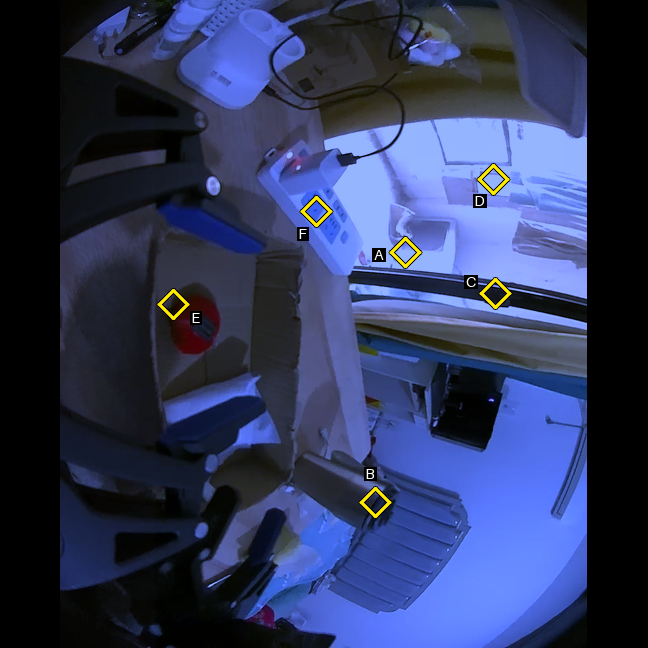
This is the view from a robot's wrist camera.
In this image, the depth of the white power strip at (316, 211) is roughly 11 inches.
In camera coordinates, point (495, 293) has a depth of 35 inches.
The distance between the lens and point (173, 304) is 7 inches.
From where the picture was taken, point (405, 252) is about 83 inches away.
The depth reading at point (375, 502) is 11 inches.
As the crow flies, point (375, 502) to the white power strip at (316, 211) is 15 inches.
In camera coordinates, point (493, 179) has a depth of 57 inches.
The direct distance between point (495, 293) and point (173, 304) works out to 44 inches.
